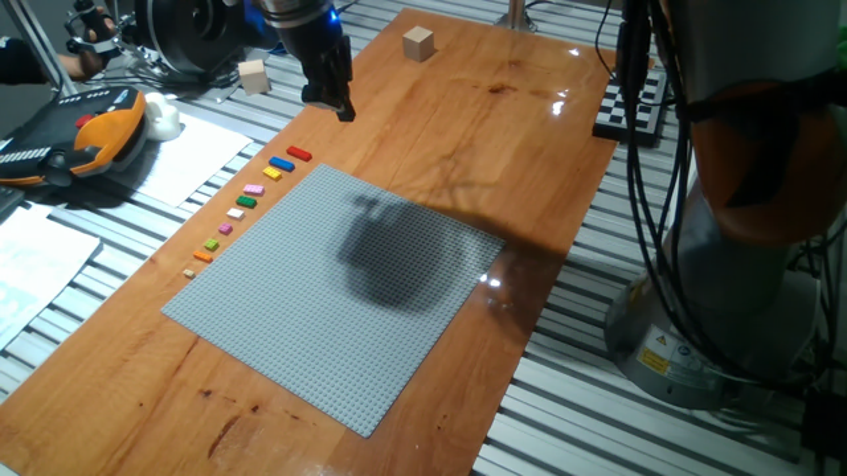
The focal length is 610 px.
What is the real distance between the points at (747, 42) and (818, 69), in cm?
5.4
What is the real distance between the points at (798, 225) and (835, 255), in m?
0.06
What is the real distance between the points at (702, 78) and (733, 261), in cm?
16.8
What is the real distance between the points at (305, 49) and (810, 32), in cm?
50.5
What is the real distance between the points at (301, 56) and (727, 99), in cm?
46.7
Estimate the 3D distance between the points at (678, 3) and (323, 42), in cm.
39.6
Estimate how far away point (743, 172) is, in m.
0.49
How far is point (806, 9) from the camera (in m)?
0.43
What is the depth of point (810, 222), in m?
0.48
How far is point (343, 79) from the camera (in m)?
0.80
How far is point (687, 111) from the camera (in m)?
0.52
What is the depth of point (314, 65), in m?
0.73
